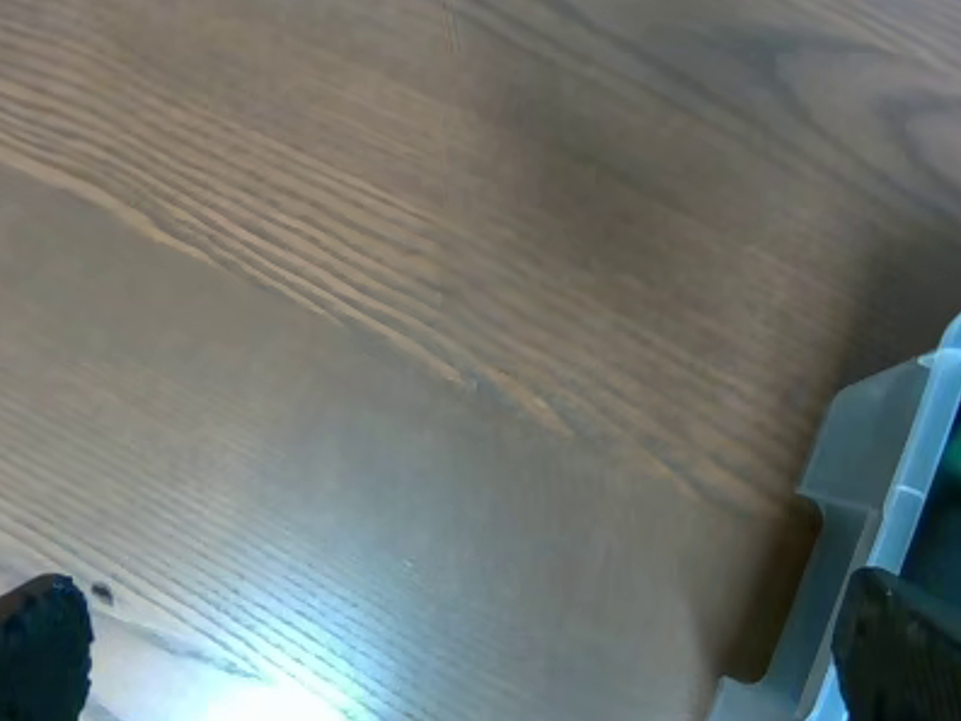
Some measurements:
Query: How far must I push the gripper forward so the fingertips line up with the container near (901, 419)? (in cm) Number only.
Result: 19.9
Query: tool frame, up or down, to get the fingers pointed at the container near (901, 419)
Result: down
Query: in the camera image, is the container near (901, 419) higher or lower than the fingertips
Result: higher
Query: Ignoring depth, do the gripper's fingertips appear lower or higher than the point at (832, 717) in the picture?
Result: higher
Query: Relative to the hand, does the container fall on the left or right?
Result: right
